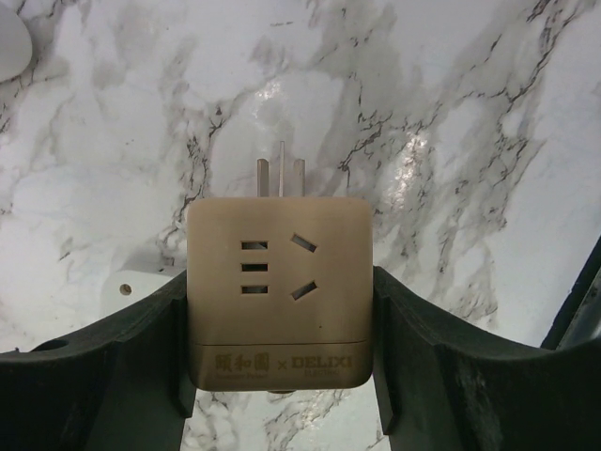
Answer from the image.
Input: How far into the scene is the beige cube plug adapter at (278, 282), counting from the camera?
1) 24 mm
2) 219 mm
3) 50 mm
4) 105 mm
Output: 4
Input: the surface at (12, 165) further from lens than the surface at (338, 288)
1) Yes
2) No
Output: 1
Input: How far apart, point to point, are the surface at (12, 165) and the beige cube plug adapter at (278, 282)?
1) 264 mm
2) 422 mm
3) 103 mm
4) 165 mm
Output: 4
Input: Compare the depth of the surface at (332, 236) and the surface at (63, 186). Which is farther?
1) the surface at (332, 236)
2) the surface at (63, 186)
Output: 2
